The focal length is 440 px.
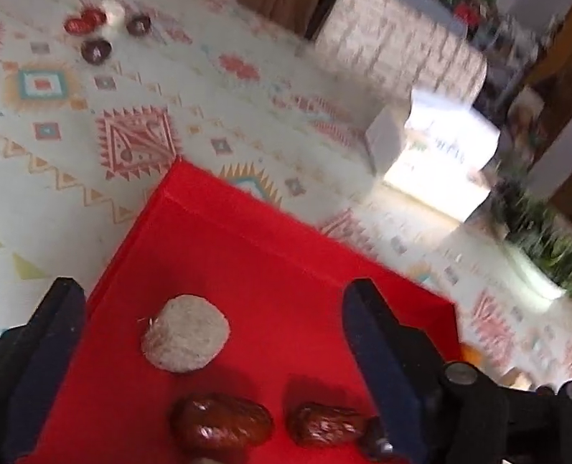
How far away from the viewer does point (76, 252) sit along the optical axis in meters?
0.226

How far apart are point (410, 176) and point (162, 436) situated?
365mm

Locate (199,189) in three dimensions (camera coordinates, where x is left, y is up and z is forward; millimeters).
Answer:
(56, 27, 281)

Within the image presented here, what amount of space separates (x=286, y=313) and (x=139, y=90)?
228mm

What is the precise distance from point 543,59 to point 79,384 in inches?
171.23

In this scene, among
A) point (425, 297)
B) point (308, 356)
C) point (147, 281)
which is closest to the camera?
point (147, 281)

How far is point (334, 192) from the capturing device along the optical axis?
16.03 inches

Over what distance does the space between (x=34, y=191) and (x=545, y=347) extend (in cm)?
52.4

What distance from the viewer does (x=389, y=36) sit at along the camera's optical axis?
870 mm

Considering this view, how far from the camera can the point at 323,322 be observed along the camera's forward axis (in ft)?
0.949

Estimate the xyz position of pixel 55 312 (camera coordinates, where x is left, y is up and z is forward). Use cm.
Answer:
(5.1, -2.0, 9.0)

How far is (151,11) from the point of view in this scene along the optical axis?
18.54 inches

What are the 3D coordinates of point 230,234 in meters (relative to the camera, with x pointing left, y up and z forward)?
(0.037, -0.002, 0.295)

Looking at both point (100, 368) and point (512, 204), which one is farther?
point (512, 204)

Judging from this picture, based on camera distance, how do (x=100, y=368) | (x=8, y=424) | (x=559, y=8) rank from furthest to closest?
(x=559, y=8), (x=100, y=368), (x=8, y=424)

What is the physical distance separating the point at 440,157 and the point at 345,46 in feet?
1.732

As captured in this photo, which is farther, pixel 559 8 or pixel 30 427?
pixel 559 8

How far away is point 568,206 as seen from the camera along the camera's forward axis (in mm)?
2570

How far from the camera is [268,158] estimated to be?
1.265ft

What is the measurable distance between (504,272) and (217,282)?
1.275 feet

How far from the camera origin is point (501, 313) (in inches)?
16.93

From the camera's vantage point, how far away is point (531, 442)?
0.240 feet

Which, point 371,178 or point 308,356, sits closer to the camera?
point 308,356
